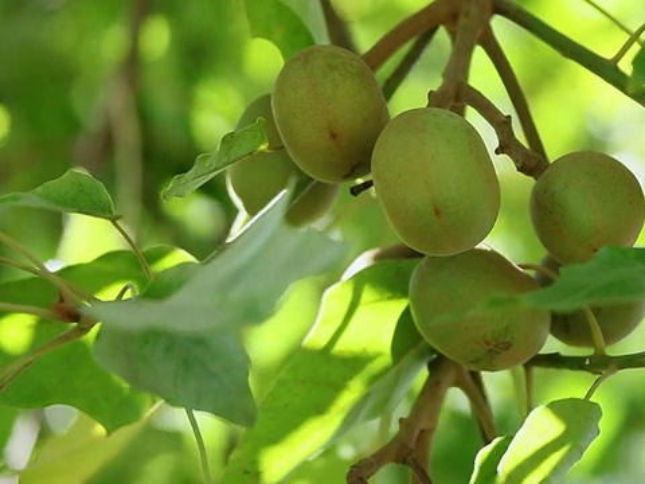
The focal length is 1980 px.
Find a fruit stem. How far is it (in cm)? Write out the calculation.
Position in the image: (512, 90)
Endpoints: (487, 28), (544, 159)
Size in pixels = √((544 - 487)² + (159 - 28)²) = 143 px
Actual size ≈ 6.0 cm
Distance from the camera = focal length · actual size / size in pixels = 1980 · 6.0 / 143 = 83.1 cm
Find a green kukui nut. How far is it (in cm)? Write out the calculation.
Position in the image: (436, 182)
Endpoints: (407, 110), (462, 250)
Size in pixels = √((462 - 407)² + (250 - 110)²) = 150 px
Actual size ≈ 5.4 cm
Distance from the camera = focal length · actual size / size in pixels = 1980 · 5.4 / 150 = 71.3 cm
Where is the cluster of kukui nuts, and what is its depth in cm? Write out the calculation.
Position in the image: (438, 203)
Endpoints: (253, 102), (640, 320)
Size in pixels = √((640 - 253)² + (320 - 102)²) = 444 px
Actual size ≈ 16.8 cm
Distance from the camera = focal length · actual size / size in pixels = 1980 · 16.8 / 444 = 74.9 cm
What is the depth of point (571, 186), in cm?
74.5
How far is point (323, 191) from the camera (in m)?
0.81
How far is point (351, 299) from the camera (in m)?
0.79
